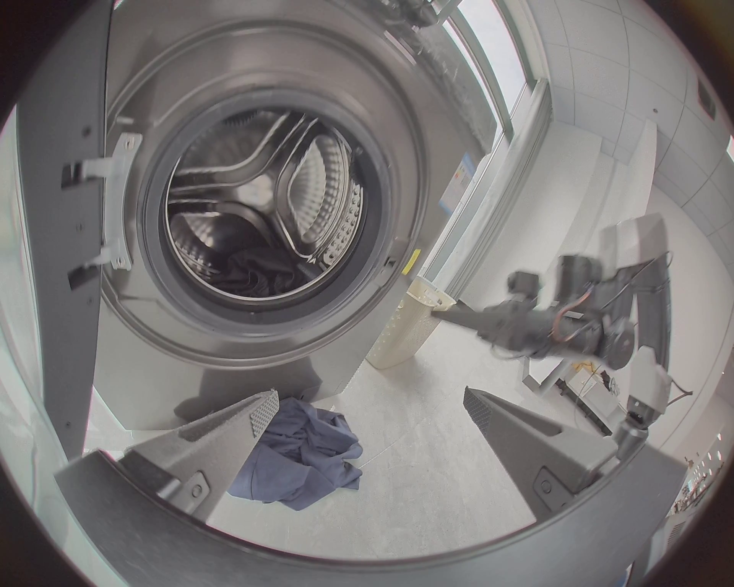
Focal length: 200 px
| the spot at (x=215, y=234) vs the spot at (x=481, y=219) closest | The spot at (x=215, y=234) |
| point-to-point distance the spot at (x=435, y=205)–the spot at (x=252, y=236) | 42.1 cm |
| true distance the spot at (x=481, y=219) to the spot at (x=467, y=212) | 14.5 cm |
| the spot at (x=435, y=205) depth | 32.3 cm |
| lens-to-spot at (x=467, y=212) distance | 169.4 cm |
